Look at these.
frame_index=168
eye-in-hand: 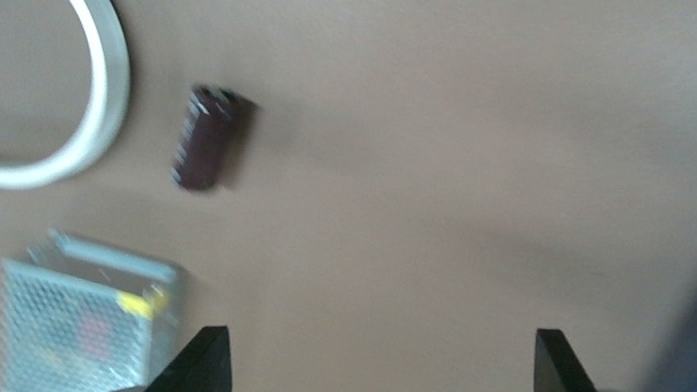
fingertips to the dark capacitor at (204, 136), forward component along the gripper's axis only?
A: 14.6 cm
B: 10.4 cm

A: 14.6 cm

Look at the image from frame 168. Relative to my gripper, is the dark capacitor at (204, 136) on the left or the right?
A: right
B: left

B: left

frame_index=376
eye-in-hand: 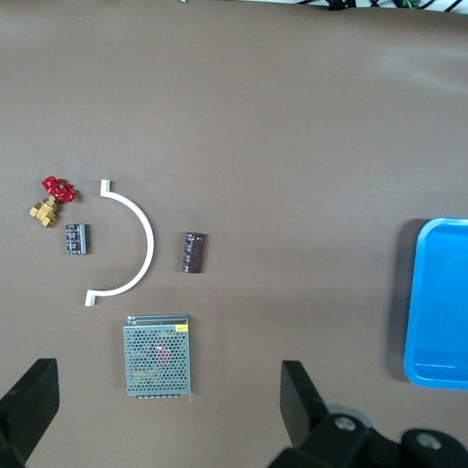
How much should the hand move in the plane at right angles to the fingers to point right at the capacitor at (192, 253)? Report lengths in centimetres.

right by 0.8 cm / up by 0.2 cm

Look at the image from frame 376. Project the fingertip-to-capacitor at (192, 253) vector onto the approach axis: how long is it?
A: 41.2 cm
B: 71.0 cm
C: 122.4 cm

A: 41.2 cm

